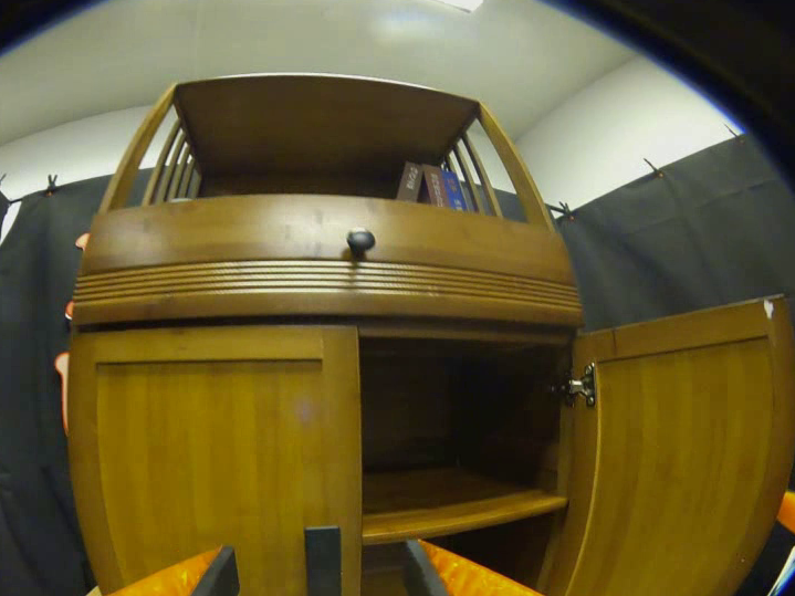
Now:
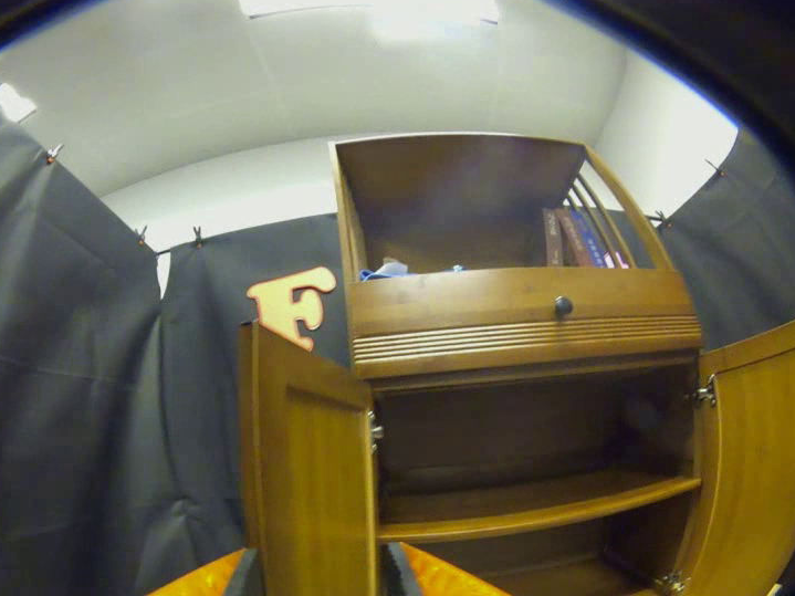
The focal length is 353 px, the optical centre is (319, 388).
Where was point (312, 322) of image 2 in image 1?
hidden
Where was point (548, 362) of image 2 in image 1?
[331, 315]
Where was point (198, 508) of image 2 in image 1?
[8, 476]
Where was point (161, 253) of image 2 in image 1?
[13, 202]
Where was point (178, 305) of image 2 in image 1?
[11, 255]
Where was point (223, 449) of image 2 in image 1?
[32, 413]
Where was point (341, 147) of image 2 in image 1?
[182, 86]
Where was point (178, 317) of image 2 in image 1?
[8, 268]
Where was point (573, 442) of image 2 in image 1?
[402, 428]
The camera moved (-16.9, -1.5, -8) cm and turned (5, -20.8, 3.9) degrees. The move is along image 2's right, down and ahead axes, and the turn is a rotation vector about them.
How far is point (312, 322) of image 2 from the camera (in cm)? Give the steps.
Match in image 1: hidden, so can't triangulate
Depth ≈ 97.2 cm
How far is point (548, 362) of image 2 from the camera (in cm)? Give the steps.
Match in image 1: (331, 315)
Lens distortion: too large to triangulate
Depth ≈ 36.1 cm
